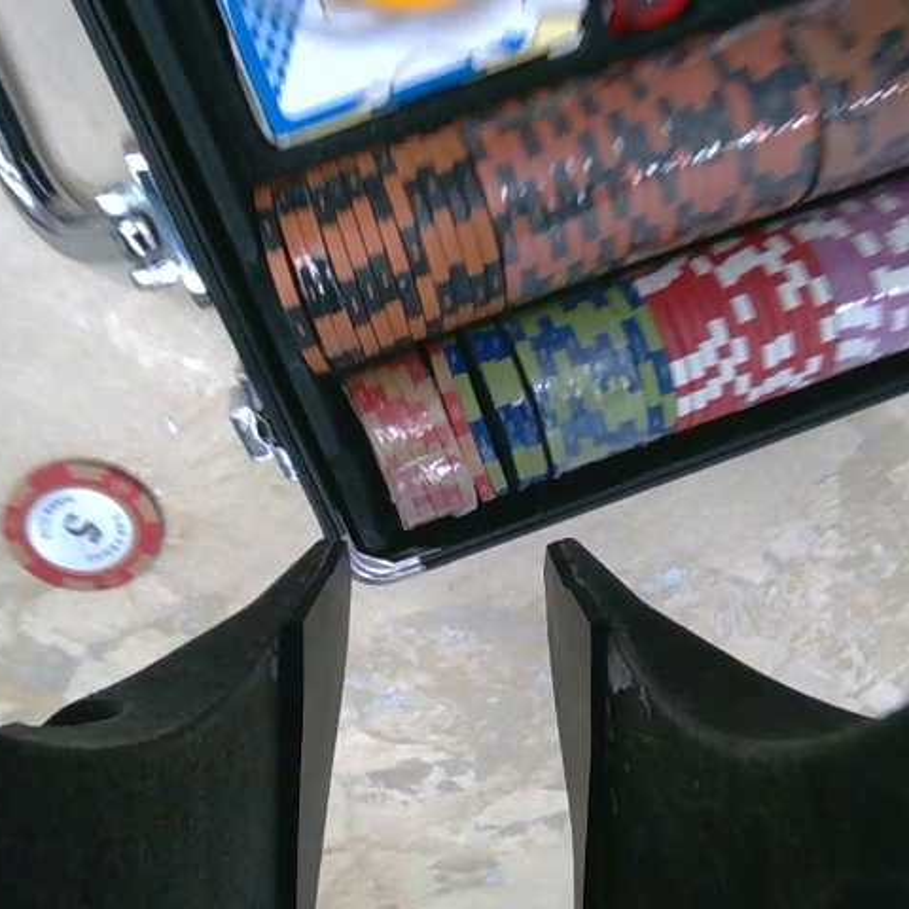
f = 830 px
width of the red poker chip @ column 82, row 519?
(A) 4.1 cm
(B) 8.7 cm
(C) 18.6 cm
A
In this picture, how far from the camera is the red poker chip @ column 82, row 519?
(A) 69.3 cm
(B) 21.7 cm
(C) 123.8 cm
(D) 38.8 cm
B
